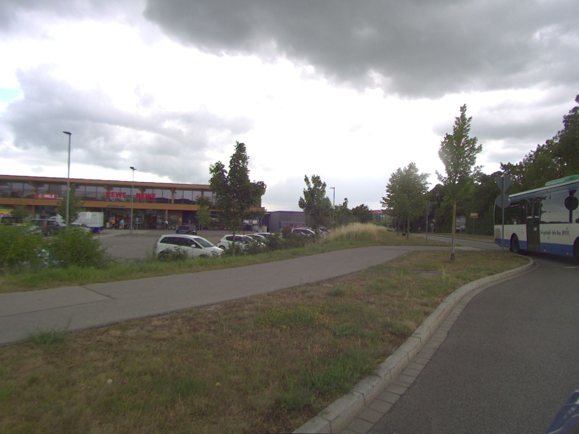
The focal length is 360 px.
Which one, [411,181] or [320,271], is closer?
[320,271]

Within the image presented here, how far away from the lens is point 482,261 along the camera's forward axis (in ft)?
39.6

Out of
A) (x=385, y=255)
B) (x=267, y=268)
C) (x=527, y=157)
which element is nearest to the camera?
(x=267, y=268)

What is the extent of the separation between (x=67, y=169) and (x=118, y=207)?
33333mm

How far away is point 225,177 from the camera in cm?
1717

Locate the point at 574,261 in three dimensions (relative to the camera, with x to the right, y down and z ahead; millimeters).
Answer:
(10830, 1641, 13427)

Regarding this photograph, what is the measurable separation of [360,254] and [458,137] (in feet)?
17.6

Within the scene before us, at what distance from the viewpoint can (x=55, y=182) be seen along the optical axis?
2546 inches

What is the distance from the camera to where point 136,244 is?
1250 inches

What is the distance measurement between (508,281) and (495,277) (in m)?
0.47

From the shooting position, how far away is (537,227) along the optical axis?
15385mm

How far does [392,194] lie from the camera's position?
1181 inches

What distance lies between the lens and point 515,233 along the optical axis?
18.1m

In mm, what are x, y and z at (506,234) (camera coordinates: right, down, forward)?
(11782, 917, 19222)

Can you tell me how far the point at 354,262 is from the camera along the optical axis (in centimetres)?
1145

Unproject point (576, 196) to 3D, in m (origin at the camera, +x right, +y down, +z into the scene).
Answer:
(12.12, -0.85, 14.86)

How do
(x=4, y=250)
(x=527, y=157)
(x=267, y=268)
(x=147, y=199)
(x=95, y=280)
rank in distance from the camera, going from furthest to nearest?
1. (x=147, y=199)
2. (x=527, y=157)
3. (x=4, y=250)
4. (x=267, y=268)
5. (x=95, y=280)

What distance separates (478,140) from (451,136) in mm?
902

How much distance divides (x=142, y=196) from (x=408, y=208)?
45.7 metres

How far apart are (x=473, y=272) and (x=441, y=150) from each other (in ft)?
14.6

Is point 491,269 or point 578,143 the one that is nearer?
point 491,269

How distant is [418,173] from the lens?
28.9 m

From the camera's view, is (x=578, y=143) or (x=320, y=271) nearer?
(x=320, y=271)
